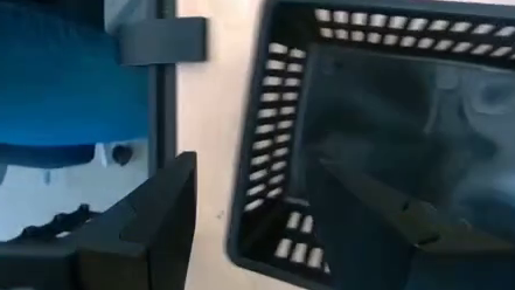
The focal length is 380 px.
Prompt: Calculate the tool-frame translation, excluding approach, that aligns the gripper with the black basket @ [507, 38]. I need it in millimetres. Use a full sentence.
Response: The gripper should go 96 millimetres to the right and 29 millimetres up.

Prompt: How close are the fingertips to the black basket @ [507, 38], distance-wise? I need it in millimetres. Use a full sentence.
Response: The straight-line distance between the gripper tips and the black basket @ [507, 38] is 108 millimetres.

